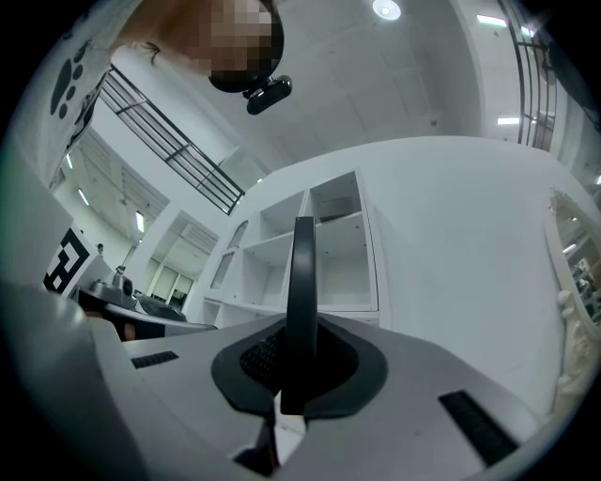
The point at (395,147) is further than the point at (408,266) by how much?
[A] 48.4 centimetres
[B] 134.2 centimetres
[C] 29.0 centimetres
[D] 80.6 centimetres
A
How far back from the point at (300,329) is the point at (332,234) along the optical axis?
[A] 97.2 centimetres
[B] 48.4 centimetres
B
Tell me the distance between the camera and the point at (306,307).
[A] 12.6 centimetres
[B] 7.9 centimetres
B
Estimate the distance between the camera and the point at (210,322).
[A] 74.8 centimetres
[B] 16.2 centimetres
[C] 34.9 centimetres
A
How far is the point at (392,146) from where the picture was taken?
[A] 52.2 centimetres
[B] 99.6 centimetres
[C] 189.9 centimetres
B
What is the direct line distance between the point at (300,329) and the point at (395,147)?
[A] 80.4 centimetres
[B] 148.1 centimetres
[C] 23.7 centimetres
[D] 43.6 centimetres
B
